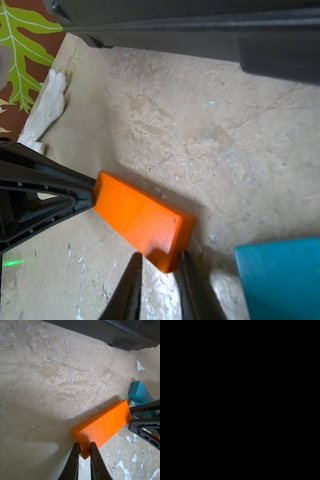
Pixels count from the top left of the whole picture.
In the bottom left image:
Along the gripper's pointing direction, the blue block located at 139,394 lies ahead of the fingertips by 7.7 centimeters.
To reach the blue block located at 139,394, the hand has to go right.
